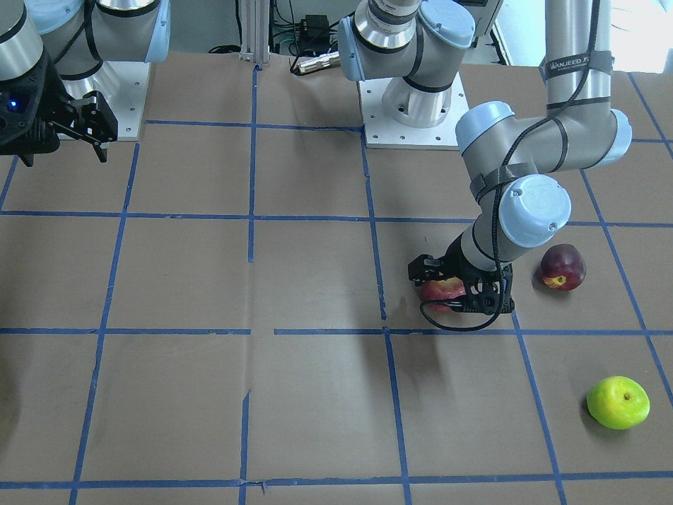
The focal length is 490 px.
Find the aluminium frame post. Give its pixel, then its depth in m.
(254, 14), 1.090 m
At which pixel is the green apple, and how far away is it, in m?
(616, 402), 0.758 m
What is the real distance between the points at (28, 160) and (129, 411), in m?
0.405
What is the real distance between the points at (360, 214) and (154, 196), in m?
0.414
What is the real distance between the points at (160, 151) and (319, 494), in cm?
72.6
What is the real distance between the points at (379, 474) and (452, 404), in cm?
17.0
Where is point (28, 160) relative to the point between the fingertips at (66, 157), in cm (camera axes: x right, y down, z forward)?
-4.3, 0.6, -1.2
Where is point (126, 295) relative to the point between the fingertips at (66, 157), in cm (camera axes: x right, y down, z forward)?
-0.4, 19.5, 24.4
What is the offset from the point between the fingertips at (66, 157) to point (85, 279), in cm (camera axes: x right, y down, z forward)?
-8.2, 16.8, 25.8
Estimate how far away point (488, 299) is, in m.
0.689
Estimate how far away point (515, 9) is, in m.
2.619
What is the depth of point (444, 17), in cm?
92.7
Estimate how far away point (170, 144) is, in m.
1.052
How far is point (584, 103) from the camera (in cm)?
62.4
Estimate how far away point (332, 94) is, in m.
1.149
